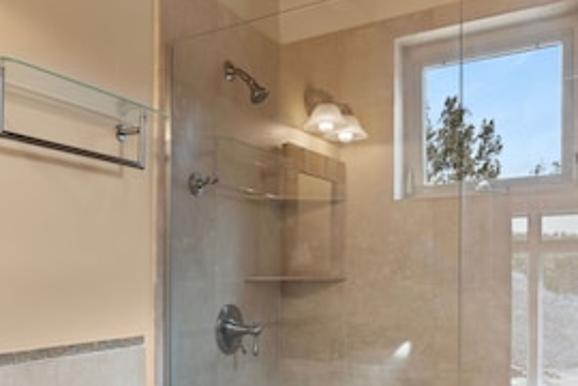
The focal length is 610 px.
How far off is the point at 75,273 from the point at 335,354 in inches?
39.1

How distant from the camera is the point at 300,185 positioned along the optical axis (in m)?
2.18

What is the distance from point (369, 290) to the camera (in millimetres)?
2114

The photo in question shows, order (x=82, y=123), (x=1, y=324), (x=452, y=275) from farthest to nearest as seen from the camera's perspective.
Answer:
(x=452, y=275), (x=82, y=123), (x=1, y=324)

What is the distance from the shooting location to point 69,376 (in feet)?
4.66

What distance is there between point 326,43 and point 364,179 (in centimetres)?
48

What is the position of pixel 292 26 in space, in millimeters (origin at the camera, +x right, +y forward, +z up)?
(-9, 2253, 562)

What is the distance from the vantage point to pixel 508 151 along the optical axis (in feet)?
6.77

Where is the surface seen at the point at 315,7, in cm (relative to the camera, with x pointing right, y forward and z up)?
(7, 221, 61)

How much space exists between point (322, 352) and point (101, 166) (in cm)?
101

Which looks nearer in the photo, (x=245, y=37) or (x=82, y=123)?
(x=82, y=123)

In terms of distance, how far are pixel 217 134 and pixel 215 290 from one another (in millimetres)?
533

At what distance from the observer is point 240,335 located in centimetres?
208

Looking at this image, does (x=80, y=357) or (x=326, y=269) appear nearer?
(x=80, y=357)

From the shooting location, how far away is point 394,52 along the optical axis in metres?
2.17

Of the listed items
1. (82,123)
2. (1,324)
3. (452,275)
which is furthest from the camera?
(452,275)

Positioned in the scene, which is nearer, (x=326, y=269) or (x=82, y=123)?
(x=82, y=123)

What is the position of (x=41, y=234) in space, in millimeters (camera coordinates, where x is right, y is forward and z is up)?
(-611, 1426, -100)

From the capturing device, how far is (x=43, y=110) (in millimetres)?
1463

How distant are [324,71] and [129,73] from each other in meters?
0.71

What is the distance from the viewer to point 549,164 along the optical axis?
203 cm

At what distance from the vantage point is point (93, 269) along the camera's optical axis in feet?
5.18

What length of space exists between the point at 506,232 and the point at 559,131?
0.33m
